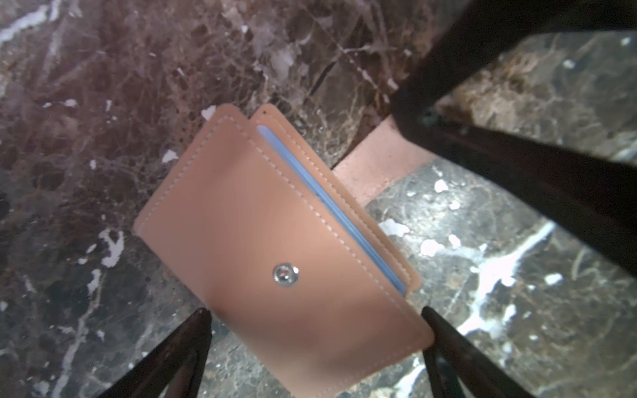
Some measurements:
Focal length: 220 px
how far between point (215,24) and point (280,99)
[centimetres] roughly 4.2 cm
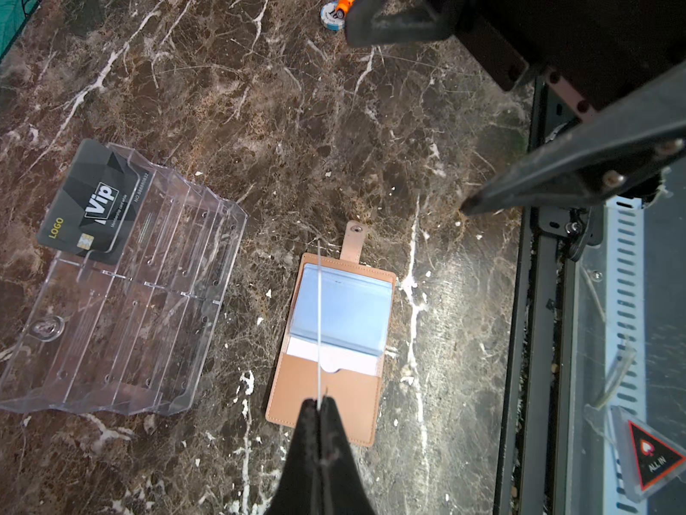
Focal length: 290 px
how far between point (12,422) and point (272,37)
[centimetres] roughly 51.1 cm
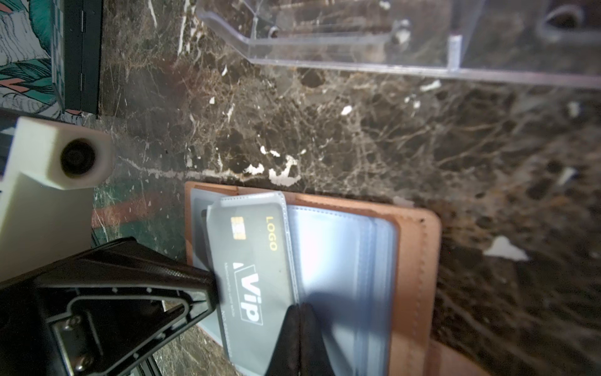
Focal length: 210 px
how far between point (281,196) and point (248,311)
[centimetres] roughly 6.1 cm
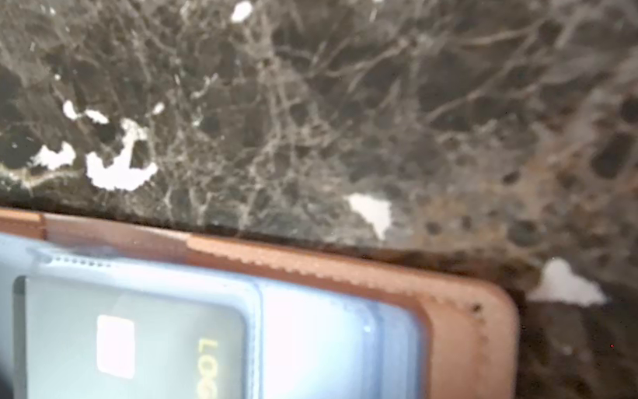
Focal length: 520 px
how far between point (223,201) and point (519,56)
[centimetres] roughly 5.4 cm
